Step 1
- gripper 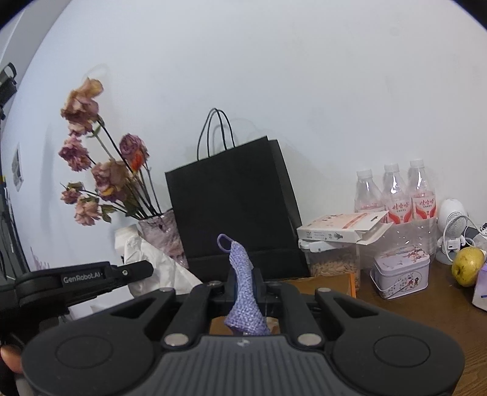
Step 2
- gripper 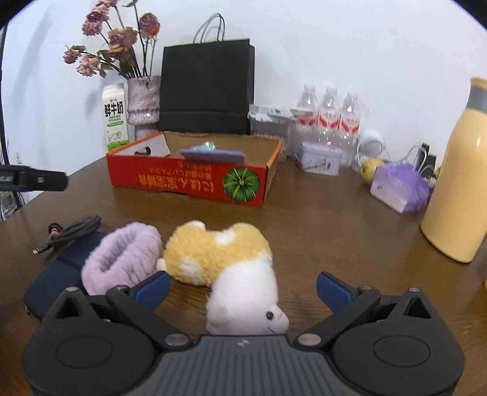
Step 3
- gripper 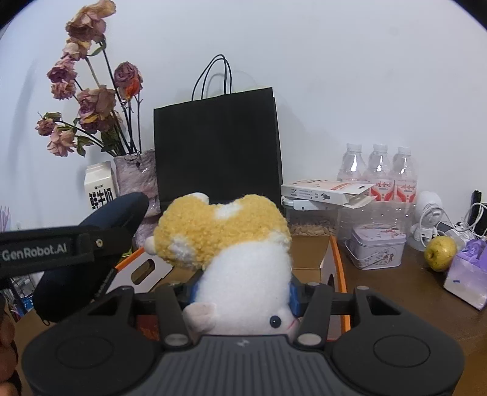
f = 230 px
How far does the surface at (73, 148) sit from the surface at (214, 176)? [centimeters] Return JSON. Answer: {"value_cm": 34.7}
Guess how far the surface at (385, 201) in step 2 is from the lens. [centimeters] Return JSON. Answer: {"value_cm": 41.5}
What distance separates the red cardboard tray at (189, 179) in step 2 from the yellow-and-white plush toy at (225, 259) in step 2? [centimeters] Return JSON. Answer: {"value_cm": 22.1}
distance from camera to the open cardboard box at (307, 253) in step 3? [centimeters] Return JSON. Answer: {"value_cm": 39.2}
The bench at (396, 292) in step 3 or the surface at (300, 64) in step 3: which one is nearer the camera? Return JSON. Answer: {"value": "bench at (396, 292) in step 3"}
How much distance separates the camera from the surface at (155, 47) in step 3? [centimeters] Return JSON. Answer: {"value_cm": 44.2}
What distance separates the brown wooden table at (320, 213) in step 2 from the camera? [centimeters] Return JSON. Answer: {"value_cm": 36.5}
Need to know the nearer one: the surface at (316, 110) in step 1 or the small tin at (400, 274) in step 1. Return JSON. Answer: {"value": "small tin at (400, 274) in step 1"}
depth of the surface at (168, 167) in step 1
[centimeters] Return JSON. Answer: {"value_cm": 59.0}
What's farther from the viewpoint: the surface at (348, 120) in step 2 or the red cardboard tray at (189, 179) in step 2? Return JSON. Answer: {"value": "surface at (348, 120) in step 2"}
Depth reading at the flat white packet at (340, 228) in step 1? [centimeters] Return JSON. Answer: {"value_cm": 34.6}
